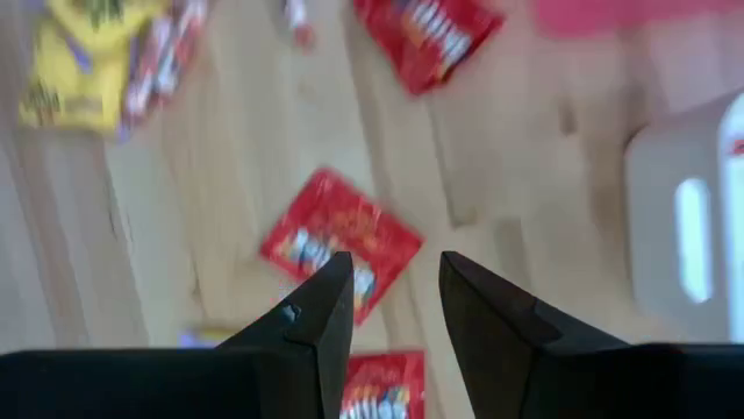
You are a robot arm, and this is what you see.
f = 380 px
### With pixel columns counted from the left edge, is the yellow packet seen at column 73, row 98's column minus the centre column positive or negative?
negative

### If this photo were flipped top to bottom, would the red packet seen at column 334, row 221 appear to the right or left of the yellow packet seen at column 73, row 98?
right

